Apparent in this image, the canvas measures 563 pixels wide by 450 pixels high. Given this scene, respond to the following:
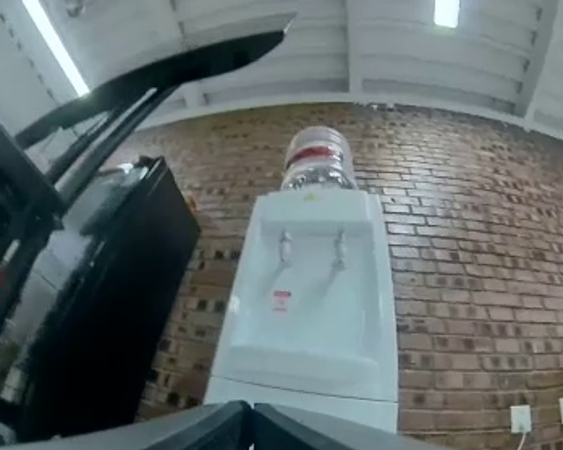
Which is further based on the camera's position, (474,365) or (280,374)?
(474,365)

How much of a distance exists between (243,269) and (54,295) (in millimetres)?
476

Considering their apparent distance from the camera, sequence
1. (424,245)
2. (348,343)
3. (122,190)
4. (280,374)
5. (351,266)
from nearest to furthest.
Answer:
(280,374)
(348,343)
(351,266)
(122,190)
(424,245)

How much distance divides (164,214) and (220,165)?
717 mm

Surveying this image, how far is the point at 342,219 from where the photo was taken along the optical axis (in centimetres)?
51.7

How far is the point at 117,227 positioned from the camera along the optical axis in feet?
1.950

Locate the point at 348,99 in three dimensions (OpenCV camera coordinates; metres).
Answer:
(0.526, -0.989, 1.907)

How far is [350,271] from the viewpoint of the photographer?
0.471 metres

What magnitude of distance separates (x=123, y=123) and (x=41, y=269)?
495mm

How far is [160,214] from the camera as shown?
0.791 meters

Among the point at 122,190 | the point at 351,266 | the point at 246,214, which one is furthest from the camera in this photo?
the point at 246,214

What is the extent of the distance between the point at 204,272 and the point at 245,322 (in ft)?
1.947

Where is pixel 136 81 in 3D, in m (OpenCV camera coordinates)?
(-0.349, -0.385, 0.549)

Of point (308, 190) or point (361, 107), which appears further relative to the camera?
point (361, 107)

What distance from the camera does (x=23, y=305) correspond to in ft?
1.178

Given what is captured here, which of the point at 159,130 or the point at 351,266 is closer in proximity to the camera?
the point at 351,266

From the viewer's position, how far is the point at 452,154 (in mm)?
1345

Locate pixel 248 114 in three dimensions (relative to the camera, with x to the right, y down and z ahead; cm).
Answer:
(-24.3, -87.7, 192.3)

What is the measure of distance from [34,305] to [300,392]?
621 mm

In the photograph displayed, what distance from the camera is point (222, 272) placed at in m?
0.934

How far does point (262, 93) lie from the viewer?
2.228m

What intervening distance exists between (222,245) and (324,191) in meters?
0.590

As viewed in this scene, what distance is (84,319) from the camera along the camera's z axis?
17.47 inches
